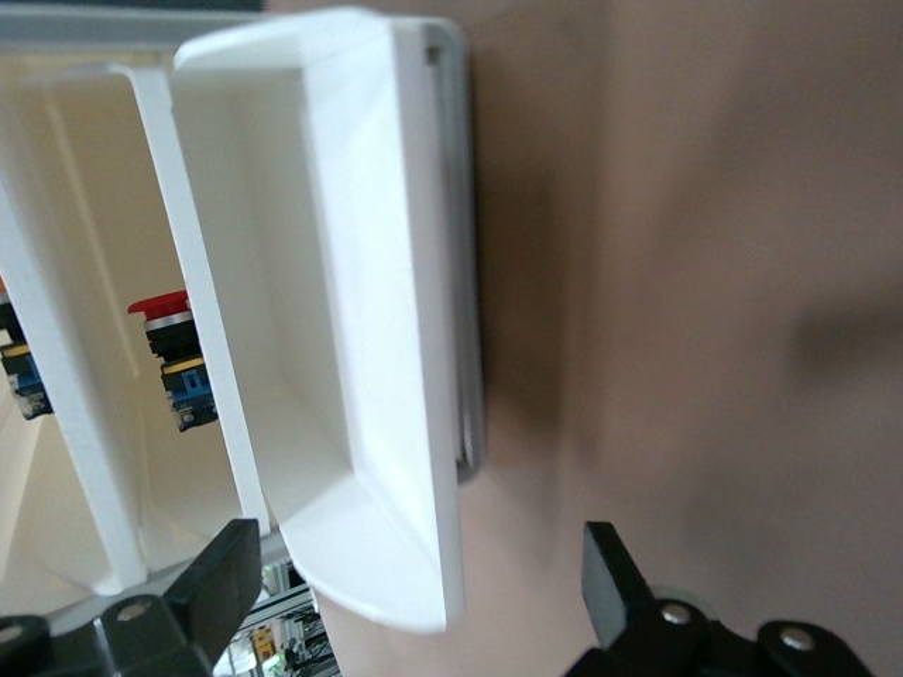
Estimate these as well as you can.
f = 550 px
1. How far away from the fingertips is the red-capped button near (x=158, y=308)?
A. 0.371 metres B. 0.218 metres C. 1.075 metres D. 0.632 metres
B.
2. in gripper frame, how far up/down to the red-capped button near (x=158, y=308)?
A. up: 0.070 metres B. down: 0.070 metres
A.
